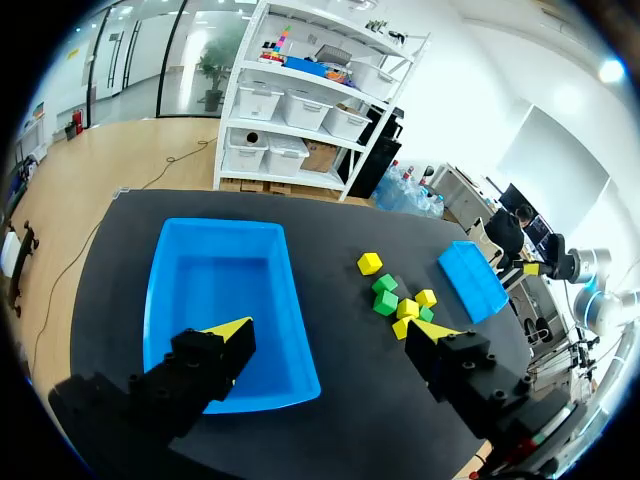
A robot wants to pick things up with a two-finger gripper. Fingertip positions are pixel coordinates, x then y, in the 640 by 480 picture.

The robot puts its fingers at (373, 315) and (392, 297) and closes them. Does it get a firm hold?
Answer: Yes

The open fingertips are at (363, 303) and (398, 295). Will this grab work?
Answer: Yes

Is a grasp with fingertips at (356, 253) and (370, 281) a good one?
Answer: Yes

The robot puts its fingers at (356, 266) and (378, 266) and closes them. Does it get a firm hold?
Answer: Yes

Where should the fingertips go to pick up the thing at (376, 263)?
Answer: [[355, 255], [379, 276]]

